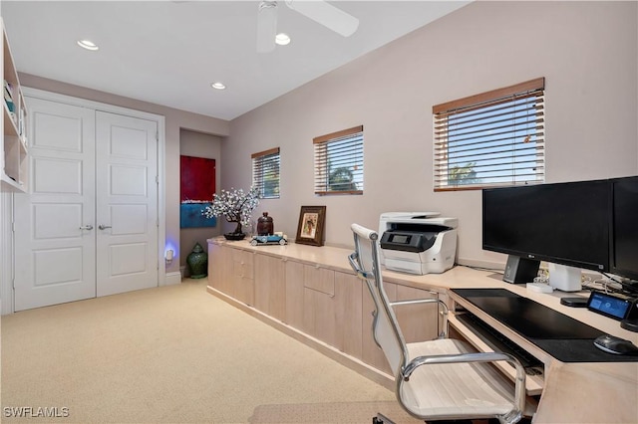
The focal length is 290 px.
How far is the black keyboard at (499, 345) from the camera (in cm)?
123.3
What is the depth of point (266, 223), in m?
3.764
